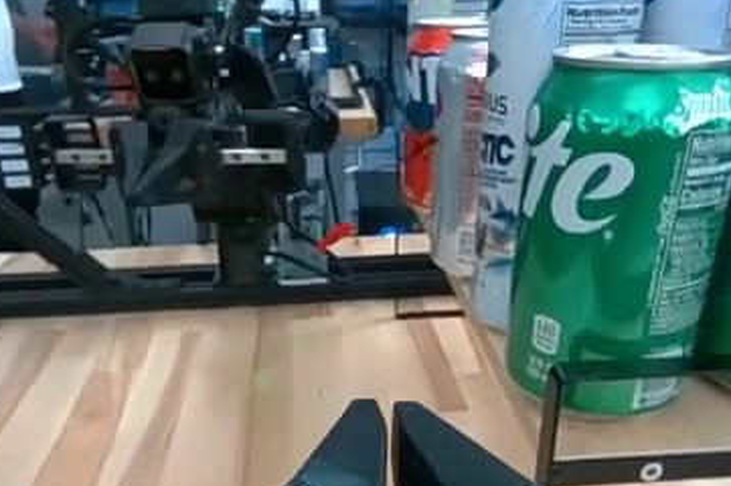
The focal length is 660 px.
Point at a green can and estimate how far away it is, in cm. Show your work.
Pixel: (636, 116)
Endpoints: (521, 213), (718, 231)
Apparent span = sqrt((718 - 521)**2 + (231 - 213)**2) = 198 px
True span ~ 6.0 cm
Distance = focal length * true span / apparent span = 660 * 6.0 / 198 = 20.0 cm
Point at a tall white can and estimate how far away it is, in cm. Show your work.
Pixel: (460, 71)
Endpoints: (453, 276), (464, 29)
Apparent span = sqrt((464 - 453)**2 + (276 - 29)**2) = 247 px
True span ~ 12.1 cm
Distance = focal length * true span / apparent span = 660 * 12.1 / 247 = 32.3 cm
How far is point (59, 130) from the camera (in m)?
1.700
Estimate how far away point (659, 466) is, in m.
0.222
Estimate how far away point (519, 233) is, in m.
0.228
